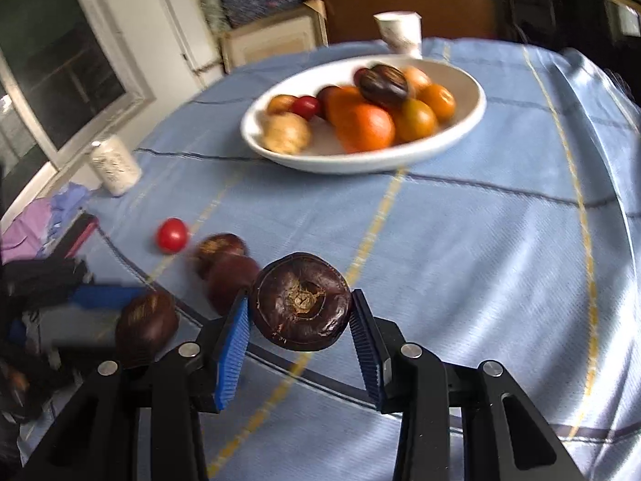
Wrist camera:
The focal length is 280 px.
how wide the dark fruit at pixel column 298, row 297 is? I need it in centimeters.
4.2 cm
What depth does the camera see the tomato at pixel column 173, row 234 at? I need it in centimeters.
22.4 cm
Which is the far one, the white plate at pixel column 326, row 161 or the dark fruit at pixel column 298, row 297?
the white plate
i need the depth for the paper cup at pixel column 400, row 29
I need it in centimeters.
34.5 cm
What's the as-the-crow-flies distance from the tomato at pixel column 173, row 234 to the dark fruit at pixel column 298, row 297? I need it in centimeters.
15.8 cm
